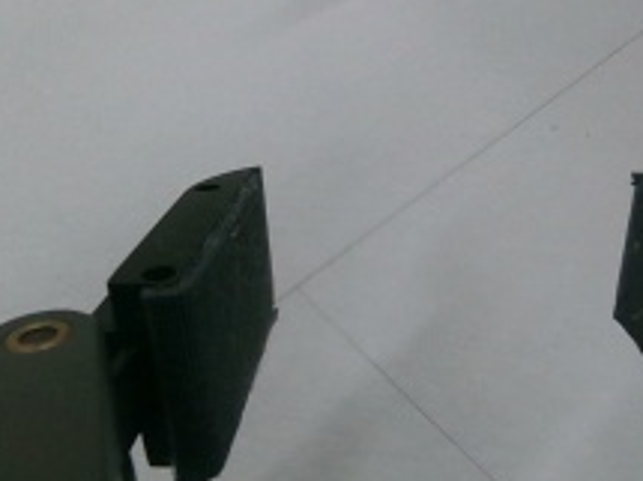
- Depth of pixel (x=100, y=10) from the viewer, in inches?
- Roughly 9.0 in.
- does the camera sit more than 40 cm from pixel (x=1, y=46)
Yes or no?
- No.
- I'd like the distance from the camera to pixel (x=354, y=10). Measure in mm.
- Roughly 226 mm.
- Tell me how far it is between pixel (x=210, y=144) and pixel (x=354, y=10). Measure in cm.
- Roughly 7.5 cm.
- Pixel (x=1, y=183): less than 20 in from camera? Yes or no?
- Yes.
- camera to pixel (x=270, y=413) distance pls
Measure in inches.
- Roughly 5.7 in.
